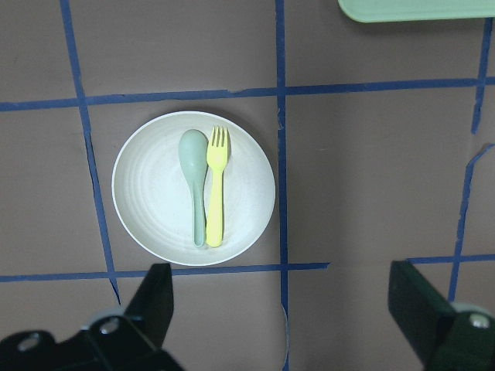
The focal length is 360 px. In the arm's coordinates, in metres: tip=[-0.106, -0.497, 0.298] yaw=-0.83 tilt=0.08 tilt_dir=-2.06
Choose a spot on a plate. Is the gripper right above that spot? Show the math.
Plate: at (150, 189)
Where the gripper would land: (262, 151)
Gap right in the picture ≈ -0.144 m
Gap up in the picture ≈ -0.051 m
Picture right, in the arm's axes = (cos(yaw), sin(yaw)) = (cos(-0.83), sin(-0.83)) = (0.675, -0.738)
Picture up, in the arm's axes = (-sin(yaw), cos(yaw)) = (0.738, 0.675)
Move = gap right × picture right + gap up × picture up = -0.144 × (0.675, -0.738) + (-0.051) × (0.738, 0.675) = (-0.135, 0.072) m
Goal = tip + move = (-0.106, -0.497) + (-0.135, 0.072) = (-0.241, -0.425) m
Length of the move = √((-0.135)² + 0.072²) = 0.153 m
Lined up (within 0.02 m)? 0.153 ≥ 0.02, so no
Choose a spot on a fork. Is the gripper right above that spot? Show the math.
Fork: at (217, 154)
Where the gripper would land: (262, 151)
Gap right in the picture ≈ -0.054 m
Gap up in the picture ≈ -0.002 m
Picture right, in the arm's axes = (cos(yaw), sin(yaw)) = (cos(-0.83), sin(-0.83)) = (0.675, -0.738)
Picture up, in the arm's axes = (-sin(yaw), cos(yaw)) = (0.738, 0.675)
Move = gap right × picture right + gap up × picture up = -0.054 × (0.675, -0.738) + (-0.002) × (0.738, 0.675) = (-0.038, 0.039) m
Goal = tip + move = (-0.106, -0.497) + (-0.038, 0.039) = (-0.144, -0.458) m
Length of the move = √((-0.038)² + 0.039²) = 0.054 m
Lined up (within 0.02 m)? 0.054 ≥ 0.02, so no
